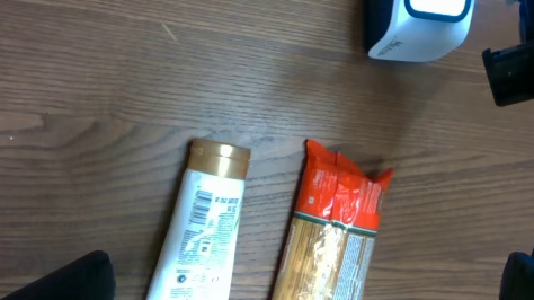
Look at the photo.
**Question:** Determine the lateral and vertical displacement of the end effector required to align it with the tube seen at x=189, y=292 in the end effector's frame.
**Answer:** Left by 88 millimetres, down by 158 millimetres

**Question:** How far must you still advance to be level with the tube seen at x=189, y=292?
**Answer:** 134 millimetres

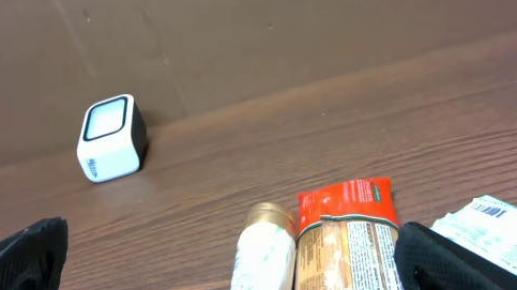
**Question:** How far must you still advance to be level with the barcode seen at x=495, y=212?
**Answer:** 139 millimetres

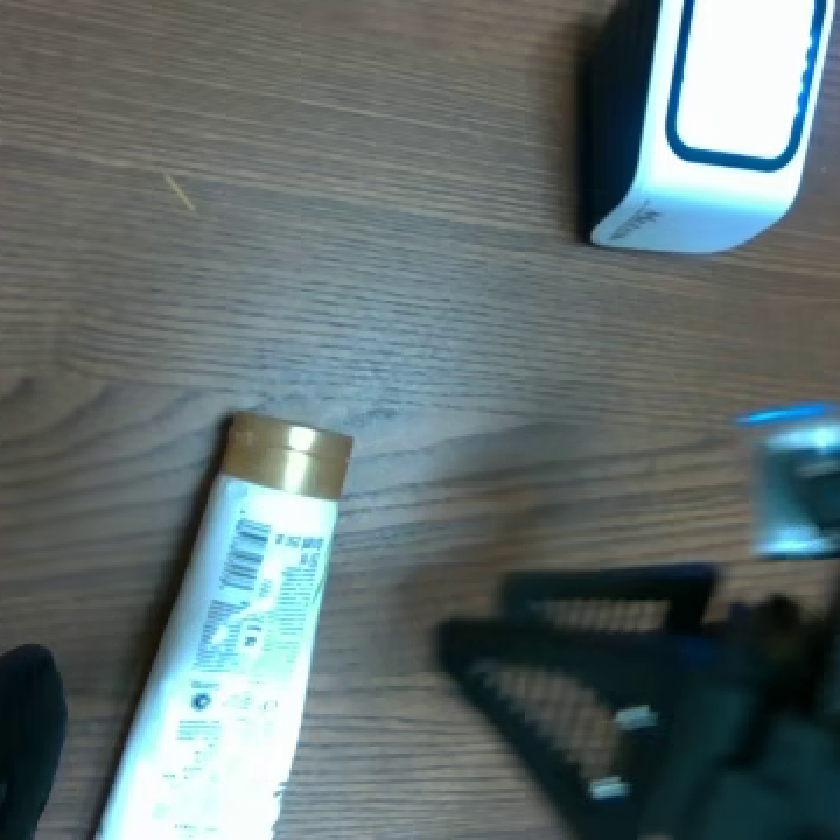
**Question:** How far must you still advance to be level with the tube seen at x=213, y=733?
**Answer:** 133 millimetres

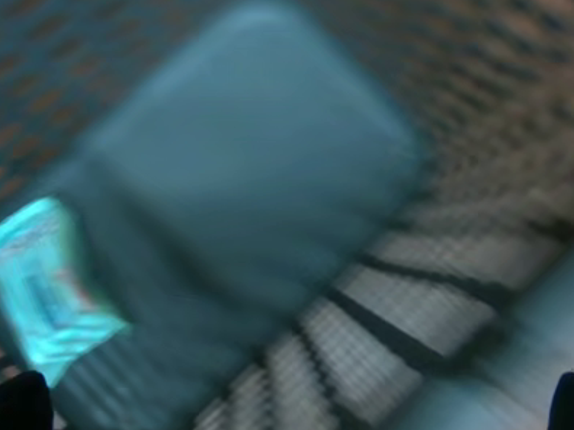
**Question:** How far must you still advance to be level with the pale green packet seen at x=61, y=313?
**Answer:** 225 millimetres

